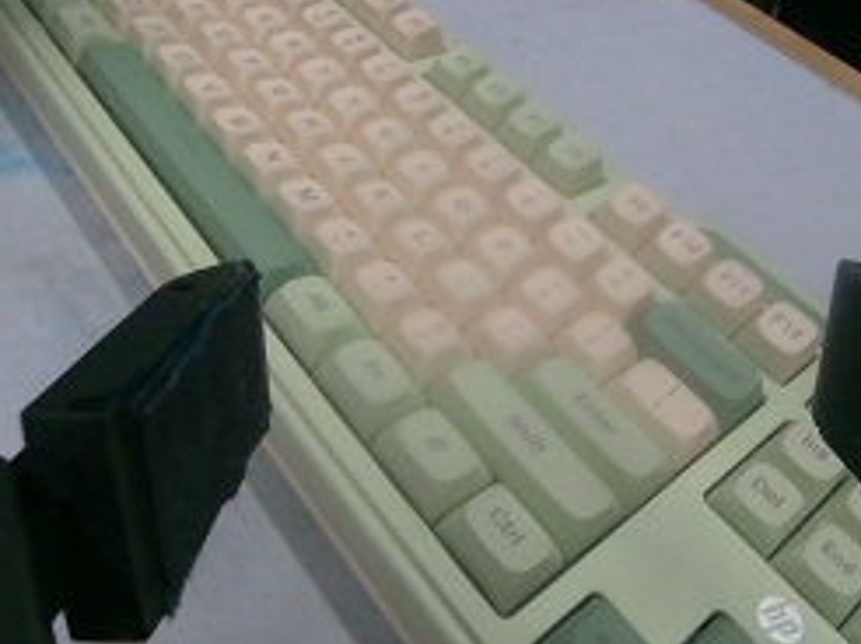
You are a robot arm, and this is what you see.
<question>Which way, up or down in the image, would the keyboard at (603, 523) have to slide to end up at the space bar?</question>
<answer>up</answer>
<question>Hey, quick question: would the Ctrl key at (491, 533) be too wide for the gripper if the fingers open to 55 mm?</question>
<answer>no</answer>
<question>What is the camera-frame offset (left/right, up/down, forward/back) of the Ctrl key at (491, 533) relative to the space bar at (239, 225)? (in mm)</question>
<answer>65 mm to the right; 66 mm down; 45 mm back</answer>
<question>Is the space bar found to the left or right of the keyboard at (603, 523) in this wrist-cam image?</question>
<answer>left</answer>
